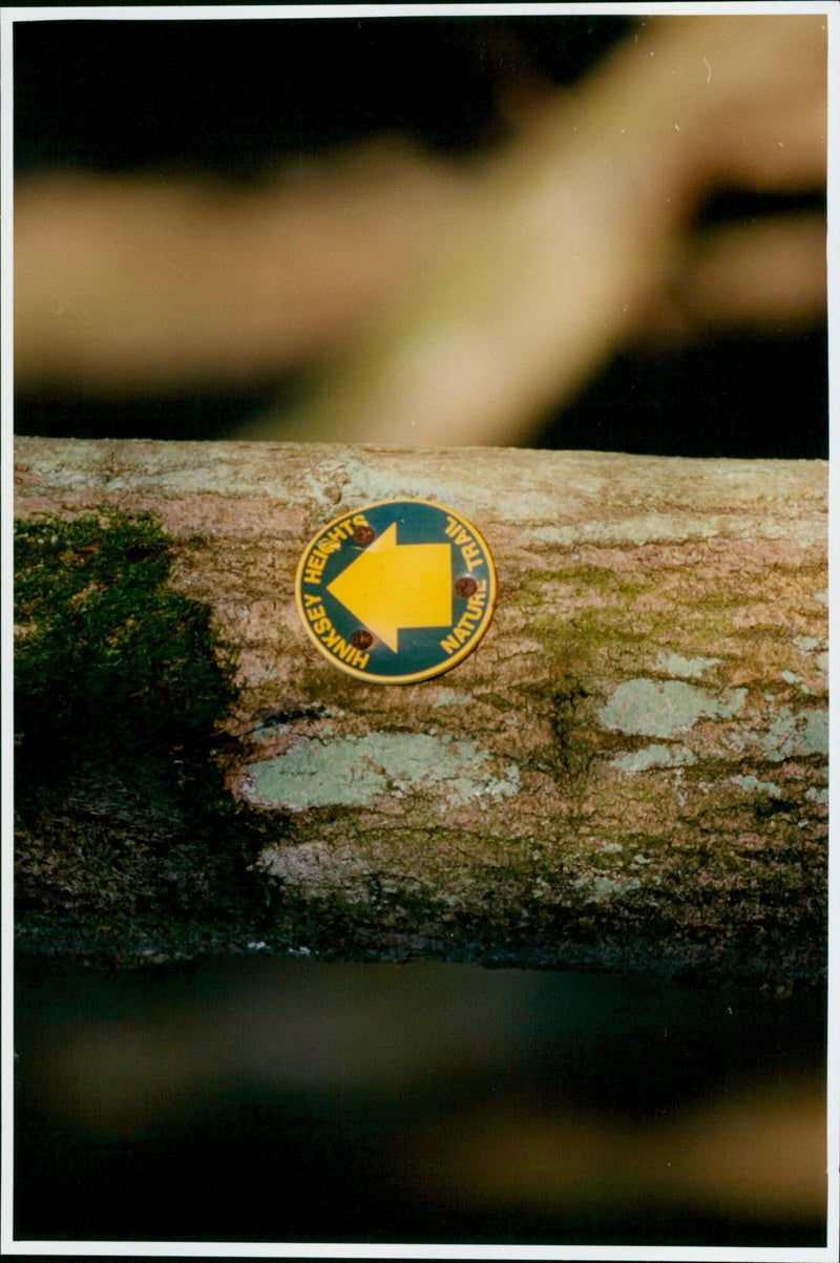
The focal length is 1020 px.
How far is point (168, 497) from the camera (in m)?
0.409
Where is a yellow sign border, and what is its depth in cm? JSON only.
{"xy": [428, 670], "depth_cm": 37.9}
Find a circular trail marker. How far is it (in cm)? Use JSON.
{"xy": [396, 591], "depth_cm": 39.2}
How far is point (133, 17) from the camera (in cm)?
45.9
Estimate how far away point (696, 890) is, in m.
0.376
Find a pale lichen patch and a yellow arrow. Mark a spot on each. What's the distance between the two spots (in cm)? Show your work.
Pale lichen patch: at (379, 771), depth: about 37.0 cm
Yellow arrow: at (397, 586), depth: about 39.3 cm
Difference in the image plane: about 6.9 cm
Depth difference = 39.3 - 37.0 = 2.3 cm
Total distance = sqrt(difference in the image plane^2 + depth difference^2) = sqrt(6.9^2 + 2.3^2) = 7.3 cm
